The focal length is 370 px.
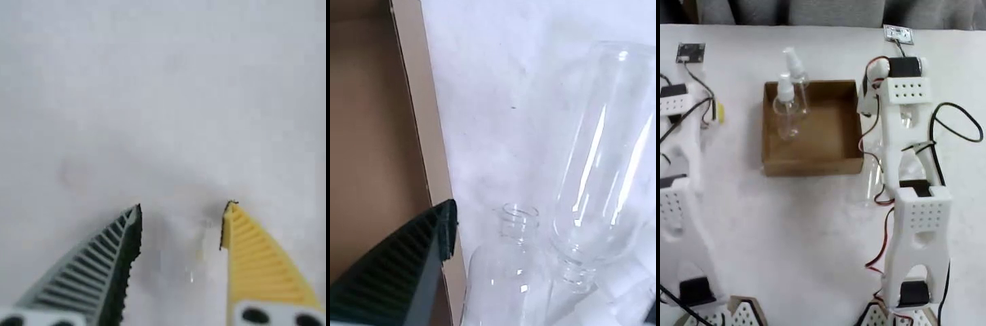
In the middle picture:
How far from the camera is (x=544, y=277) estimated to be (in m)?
0.198

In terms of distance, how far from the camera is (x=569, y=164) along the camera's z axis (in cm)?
18.7

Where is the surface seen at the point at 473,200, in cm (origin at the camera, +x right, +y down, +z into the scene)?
(-1.0, 2.0, 19.2)

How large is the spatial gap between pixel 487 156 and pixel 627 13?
0.303ft

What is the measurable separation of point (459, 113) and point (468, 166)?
27mm

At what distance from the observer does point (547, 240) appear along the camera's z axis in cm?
19.3

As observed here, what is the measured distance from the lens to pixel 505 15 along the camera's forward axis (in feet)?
0.572

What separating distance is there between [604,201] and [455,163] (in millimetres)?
79

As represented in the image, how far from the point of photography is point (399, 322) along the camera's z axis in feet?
0.265

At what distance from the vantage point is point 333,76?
7.18 inches

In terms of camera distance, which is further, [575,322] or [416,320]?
[575,322]

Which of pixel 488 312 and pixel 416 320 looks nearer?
pixel 416 320

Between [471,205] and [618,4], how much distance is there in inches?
4.64

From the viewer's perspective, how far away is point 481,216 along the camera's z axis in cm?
19.3

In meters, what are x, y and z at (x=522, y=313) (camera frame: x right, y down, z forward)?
(0.016, 0.084, 0.204)

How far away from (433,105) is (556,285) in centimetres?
11.5

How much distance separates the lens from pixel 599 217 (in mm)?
190

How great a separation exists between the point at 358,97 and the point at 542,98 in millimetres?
91

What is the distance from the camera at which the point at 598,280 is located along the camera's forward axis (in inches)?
7.81

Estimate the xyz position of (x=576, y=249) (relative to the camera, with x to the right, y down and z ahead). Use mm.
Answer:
(44, 46, 194)

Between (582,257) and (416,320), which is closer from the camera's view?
(416,320)
